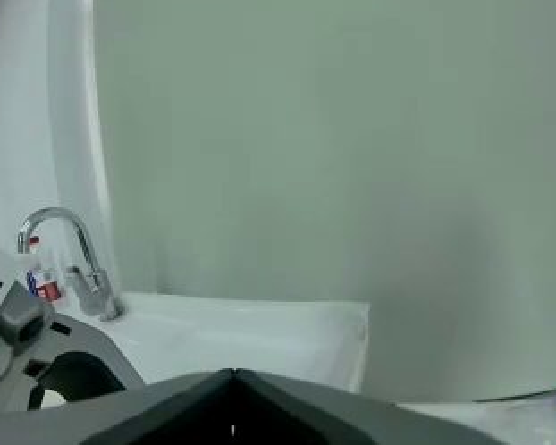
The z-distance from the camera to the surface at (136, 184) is 72.0 cm.
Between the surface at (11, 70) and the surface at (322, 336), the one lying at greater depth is the surface at (11, 70).
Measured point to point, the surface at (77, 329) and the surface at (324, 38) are 61.5 cm apart.
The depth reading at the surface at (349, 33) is 48.0 cm.
